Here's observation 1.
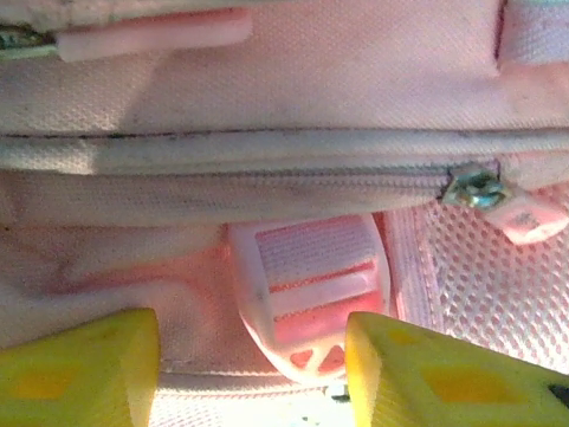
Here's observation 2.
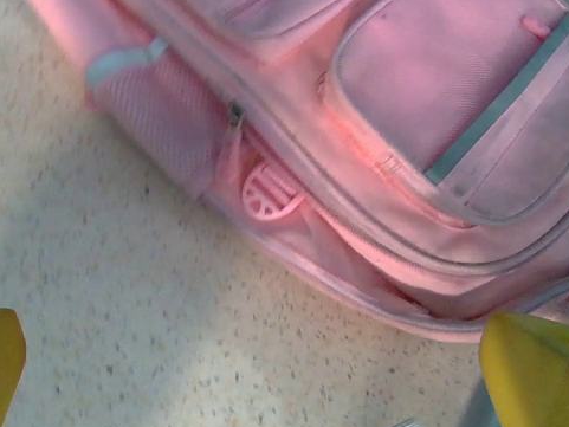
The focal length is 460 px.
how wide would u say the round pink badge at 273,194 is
3.2 cm
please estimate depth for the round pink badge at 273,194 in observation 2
26.7 cm
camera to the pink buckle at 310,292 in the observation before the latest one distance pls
8.4 cm
